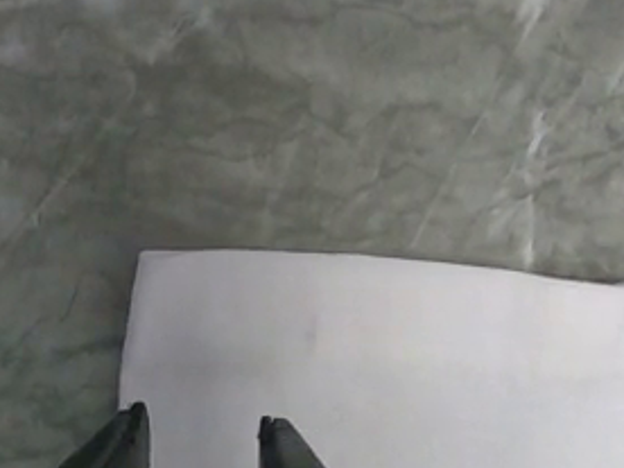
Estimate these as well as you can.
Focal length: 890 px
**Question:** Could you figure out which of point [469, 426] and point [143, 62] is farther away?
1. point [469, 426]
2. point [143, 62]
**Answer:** 1.

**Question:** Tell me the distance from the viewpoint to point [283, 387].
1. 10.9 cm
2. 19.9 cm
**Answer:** 2.

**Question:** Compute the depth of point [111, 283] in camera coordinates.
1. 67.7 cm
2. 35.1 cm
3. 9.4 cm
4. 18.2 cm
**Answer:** 4.

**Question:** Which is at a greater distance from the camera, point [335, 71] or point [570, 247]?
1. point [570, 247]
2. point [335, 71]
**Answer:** 1.

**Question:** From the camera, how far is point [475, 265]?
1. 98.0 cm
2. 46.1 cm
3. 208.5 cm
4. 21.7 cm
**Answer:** 4.

